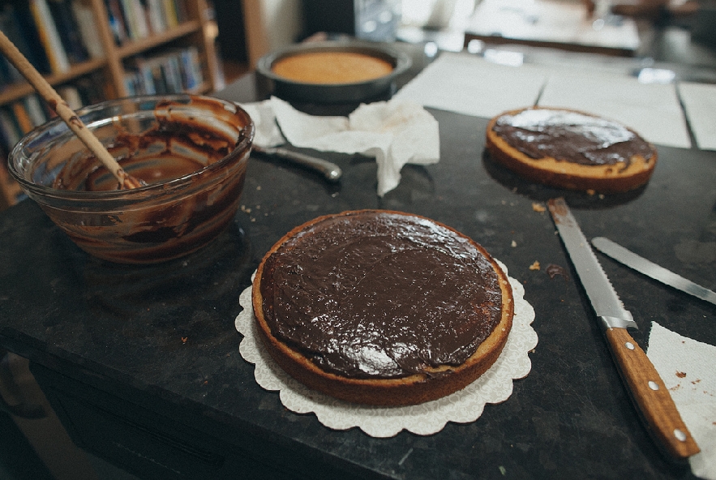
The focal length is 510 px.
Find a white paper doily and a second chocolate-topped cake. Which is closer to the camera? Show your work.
White paper doily: at (396, 415), depth ≈ 41.0 cm
Second chocolate-topped cake: at (381, 307), depth ≈ 45.2 cm
Compare the depths: 41.0 < 45.2
Closer: white paper doily
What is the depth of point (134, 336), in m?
0.470
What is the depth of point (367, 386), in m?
0.402
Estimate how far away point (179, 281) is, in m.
0.526
